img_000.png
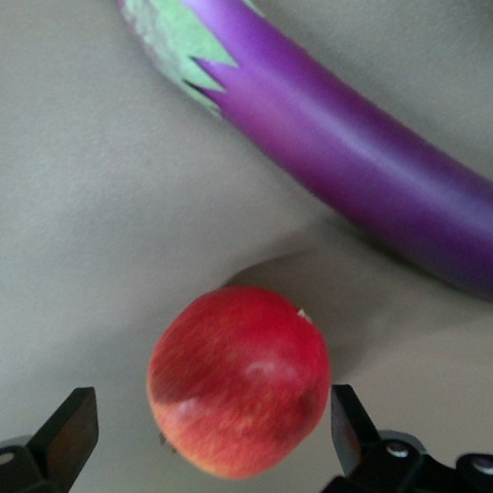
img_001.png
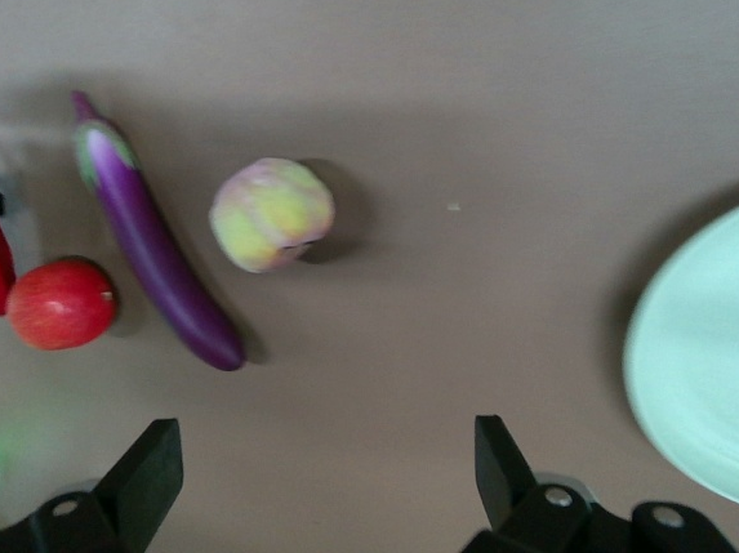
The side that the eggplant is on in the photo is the left.
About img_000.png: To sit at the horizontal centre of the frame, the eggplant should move left.
